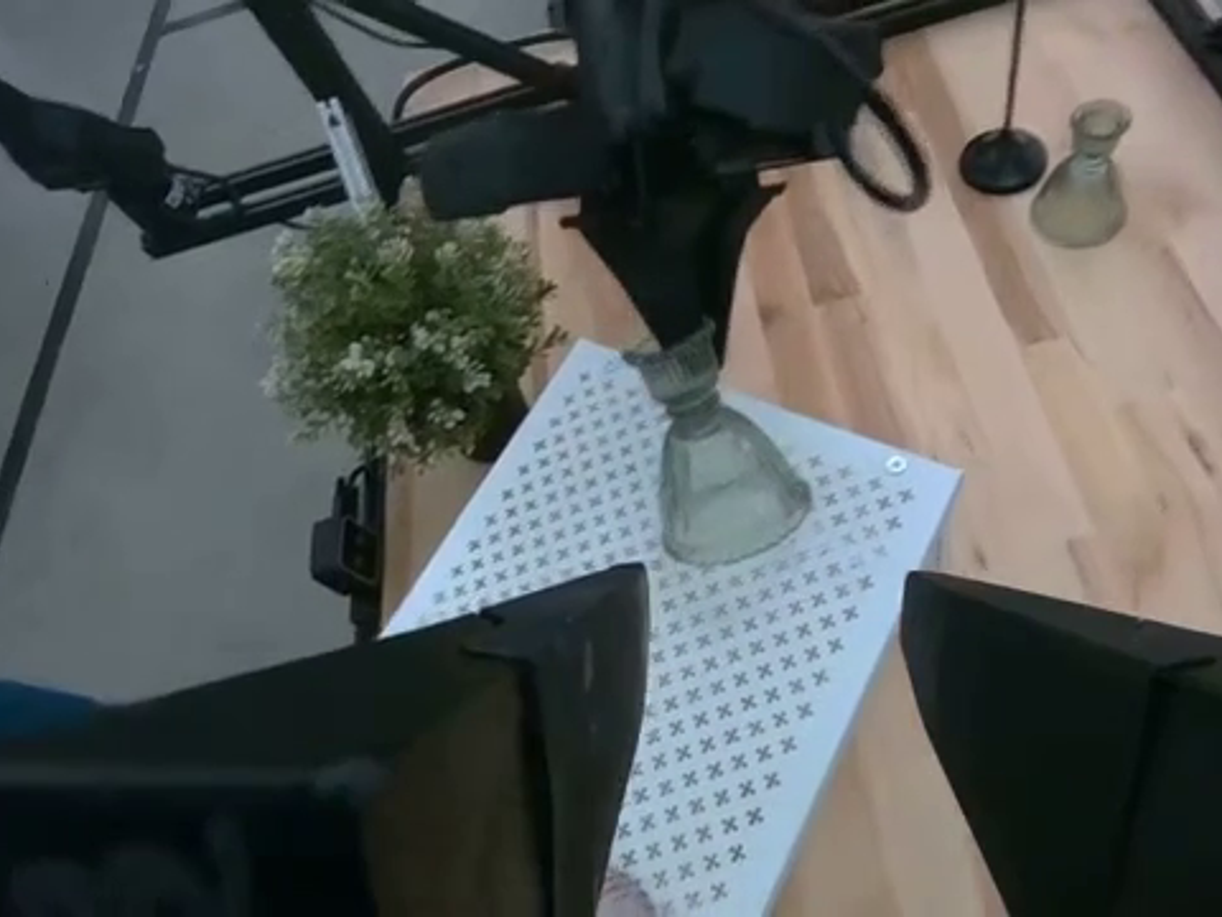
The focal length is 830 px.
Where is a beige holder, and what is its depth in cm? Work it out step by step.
Location: (1075, 174)
Endpoints: (1062, 245), (1126, 109)
Size in the image = sqrt((1126 - 1062)**2 + (245 - 109)**2) = 150 px
Real size ~ 10.1 cm
Depth = focal length * real size / size in the image = 830 * 10.1 / 150 = 55.9 cm
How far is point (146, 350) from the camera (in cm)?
209.4
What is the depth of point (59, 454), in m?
1.979
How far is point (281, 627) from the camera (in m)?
1.618
